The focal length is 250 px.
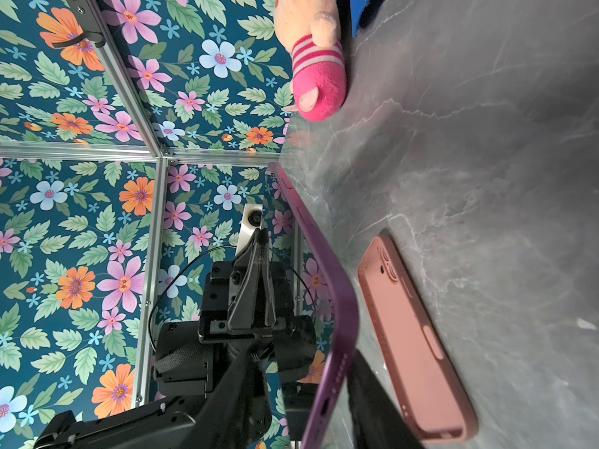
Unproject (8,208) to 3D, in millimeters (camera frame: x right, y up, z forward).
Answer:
(-819, 43, 697)

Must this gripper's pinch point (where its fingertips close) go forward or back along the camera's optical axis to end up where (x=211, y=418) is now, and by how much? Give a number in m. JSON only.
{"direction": "back", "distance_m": 0.032}

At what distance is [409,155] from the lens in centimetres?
21.5

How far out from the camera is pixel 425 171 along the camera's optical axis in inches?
7.84

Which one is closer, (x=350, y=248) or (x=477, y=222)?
(x=477, y=222)

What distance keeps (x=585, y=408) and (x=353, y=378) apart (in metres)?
0.114

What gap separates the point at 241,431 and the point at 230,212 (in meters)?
0.795

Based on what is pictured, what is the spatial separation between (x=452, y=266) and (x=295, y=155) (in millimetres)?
482

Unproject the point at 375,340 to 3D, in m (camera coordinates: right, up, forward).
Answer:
(0.084, -0.119, 0.281)

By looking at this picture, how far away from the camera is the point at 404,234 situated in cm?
22.6

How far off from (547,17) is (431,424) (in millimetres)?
255

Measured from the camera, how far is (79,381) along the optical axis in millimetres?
636

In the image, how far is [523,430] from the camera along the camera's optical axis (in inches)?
5.39

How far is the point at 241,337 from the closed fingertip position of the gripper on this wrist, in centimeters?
15.8

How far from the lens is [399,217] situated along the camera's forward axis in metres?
0.233

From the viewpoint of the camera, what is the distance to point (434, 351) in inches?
7.36

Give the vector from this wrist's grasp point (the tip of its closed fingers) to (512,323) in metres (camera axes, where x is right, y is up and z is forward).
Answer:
(0.118, -0.003, 0.044)

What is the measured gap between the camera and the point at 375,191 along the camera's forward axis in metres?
0.270

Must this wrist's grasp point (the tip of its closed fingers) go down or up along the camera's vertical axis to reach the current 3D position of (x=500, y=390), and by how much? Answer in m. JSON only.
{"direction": "down", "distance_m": 0.042}

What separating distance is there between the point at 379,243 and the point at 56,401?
33.74 inches

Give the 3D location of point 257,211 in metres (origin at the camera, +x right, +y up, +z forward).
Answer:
(-0.050, 0.015, 0.307)

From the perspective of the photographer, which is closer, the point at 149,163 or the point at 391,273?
the point at 391,273

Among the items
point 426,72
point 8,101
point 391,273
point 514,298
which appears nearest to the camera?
point 514,298

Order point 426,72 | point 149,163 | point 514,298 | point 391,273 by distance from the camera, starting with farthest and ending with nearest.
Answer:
point 149,163
point 391,273
point 426,72
point 514,298

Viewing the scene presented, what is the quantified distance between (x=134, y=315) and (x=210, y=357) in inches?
22.19

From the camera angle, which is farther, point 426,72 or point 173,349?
point 173,349

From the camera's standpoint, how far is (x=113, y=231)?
0.741 metres
